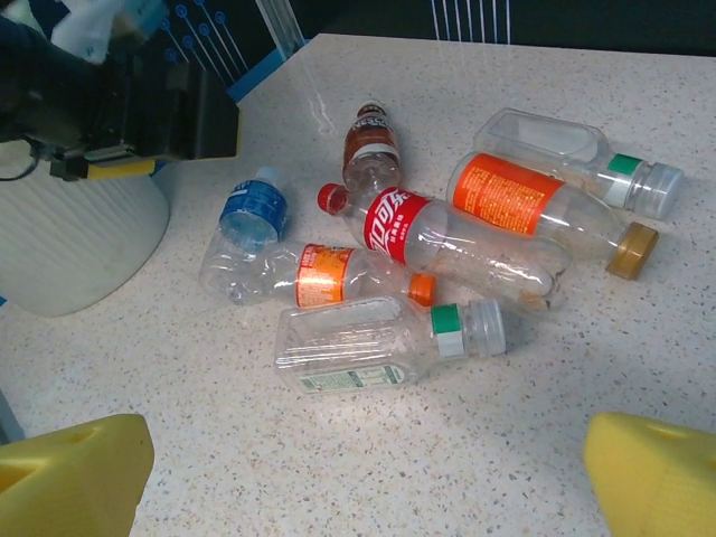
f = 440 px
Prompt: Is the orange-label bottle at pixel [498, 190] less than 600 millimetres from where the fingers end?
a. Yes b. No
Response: a.

